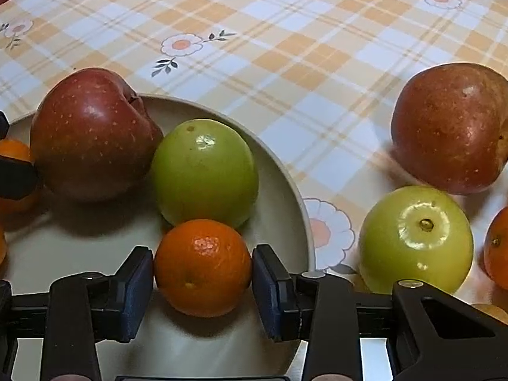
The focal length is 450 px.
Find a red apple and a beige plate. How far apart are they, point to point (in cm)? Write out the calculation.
Red apple: pixel (95, 139), depth ≈ 17.8 cm
Beige plate: pixel (61, 241), depth ≈ 20.2 cm
Gap in the image plane ≈ 5.3 cm
Depth gap = 20.2 - 17.8 = 2.4 cm
Distance = sqrt(gap in the image plane^2 + depth gap^2) = sqrt(5.3^2 + 2.4^2) = 5.8 cm
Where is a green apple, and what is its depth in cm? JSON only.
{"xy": [416, 233], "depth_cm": 14.4}
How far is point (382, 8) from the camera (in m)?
0.329
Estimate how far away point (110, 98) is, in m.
0.186
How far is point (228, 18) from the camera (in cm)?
33.6
